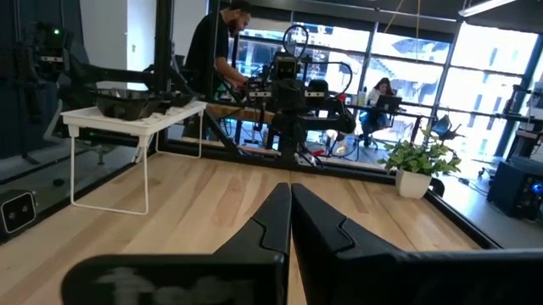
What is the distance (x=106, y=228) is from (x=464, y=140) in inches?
206.45

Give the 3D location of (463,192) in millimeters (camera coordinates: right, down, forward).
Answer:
(2411, 531, 3404)

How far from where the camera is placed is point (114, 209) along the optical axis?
0.45 metres

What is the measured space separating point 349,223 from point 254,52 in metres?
4.66

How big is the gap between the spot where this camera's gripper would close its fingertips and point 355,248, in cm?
5.1

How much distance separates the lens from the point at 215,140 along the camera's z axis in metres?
0.87

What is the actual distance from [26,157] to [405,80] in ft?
16.43

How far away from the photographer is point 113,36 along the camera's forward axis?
326.1 centimetres

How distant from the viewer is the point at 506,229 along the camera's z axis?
2.56 m

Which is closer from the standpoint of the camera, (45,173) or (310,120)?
(310,120)

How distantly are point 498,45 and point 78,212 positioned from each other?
18.123 ft

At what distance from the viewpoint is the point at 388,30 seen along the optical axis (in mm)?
4272

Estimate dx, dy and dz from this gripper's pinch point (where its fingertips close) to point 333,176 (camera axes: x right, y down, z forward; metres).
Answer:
(0.167, 0.055, 0.663)

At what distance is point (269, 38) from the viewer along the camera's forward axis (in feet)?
14.43

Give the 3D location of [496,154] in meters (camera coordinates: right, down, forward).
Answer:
(3.534, 0.070, 4.254)

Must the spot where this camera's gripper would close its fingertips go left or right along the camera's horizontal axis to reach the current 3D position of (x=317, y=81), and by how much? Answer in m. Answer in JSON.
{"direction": "right", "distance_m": 0.098}

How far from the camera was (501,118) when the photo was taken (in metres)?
4.06

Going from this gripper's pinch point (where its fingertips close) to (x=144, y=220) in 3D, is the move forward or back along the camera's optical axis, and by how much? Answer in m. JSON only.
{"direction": "forward", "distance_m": 0.329}

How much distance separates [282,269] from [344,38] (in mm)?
4826

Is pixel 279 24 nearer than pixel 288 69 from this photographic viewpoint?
No

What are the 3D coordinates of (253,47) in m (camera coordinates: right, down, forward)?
(-0.270, -1.657, 4.425)

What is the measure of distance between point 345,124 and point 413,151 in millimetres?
188

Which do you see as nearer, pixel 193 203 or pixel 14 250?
pixel 14 250

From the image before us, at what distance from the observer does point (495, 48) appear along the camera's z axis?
163.16 inches

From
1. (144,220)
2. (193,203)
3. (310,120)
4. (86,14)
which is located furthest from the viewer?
(86,14)

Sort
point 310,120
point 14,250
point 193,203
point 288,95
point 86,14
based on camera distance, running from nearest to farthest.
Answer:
point 14,250 < point 193,203 < point 288,95 < point 310,120 < point 86,14

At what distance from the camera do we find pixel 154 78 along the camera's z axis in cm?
72.1
